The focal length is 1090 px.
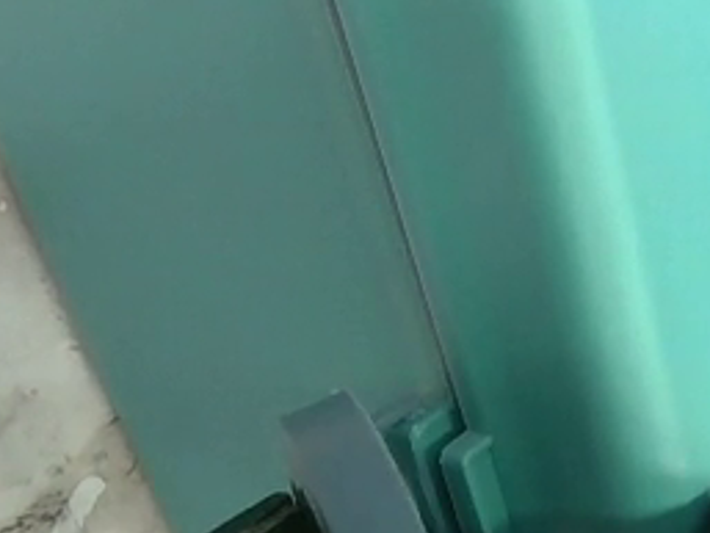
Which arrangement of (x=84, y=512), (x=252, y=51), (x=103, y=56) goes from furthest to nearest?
(x=84, y=512) > (x=103, y=56) > (x=252, y=51)

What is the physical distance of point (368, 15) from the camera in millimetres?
130

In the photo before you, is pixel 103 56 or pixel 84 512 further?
pixel 84 512

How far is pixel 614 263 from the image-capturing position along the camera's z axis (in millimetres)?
128

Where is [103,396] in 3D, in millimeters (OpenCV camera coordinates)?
(-55, 29, 253)

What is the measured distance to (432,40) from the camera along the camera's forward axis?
126 millimetres

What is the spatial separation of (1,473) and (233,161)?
0.353ft

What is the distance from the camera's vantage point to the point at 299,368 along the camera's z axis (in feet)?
0.580

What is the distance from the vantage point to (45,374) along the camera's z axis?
0.245 meters

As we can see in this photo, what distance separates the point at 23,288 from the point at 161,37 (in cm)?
9.1

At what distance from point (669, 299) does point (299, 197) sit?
54mm

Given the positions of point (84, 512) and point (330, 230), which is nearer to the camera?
point (330, 230)

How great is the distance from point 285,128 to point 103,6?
4.4cm

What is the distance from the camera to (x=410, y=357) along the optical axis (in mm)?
151

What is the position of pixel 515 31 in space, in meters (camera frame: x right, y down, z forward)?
(0.018, -0.025, 0.120)

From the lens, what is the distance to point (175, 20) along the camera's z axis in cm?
16.5

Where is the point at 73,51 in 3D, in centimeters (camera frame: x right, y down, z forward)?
(-4.5, -3.5, 19.3)

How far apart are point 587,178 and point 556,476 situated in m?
0.040

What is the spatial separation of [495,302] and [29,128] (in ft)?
0.386

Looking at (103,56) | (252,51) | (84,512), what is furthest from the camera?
(84,512)

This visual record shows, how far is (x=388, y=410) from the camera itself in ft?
0.518

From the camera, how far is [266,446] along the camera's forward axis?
198 mm
